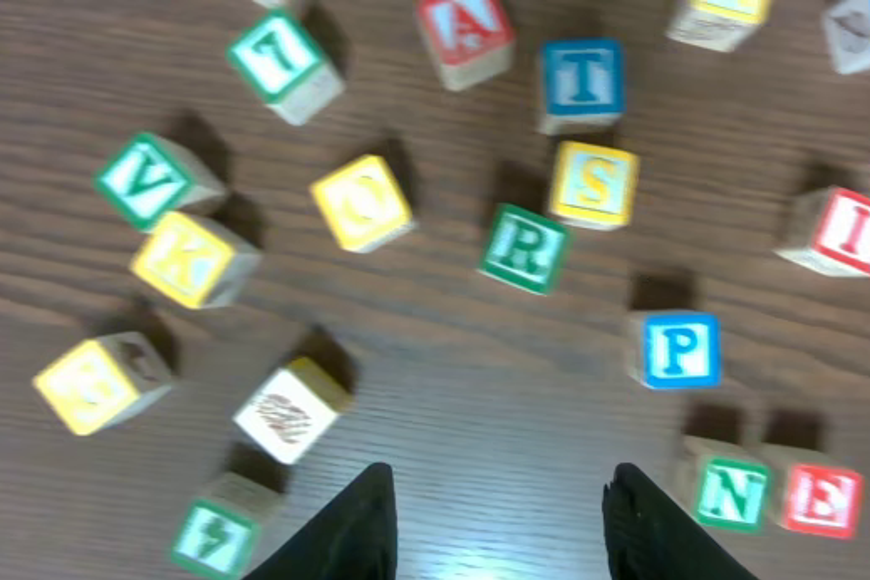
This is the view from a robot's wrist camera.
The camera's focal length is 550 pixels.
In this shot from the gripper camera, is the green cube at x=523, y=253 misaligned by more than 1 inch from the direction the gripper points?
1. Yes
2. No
2
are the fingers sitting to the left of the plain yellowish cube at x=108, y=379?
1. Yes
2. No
2
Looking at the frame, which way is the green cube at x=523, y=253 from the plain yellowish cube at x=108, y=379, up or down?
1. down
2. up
2
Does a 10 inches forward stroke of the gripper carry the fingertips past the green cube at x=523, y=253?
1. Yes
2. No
1
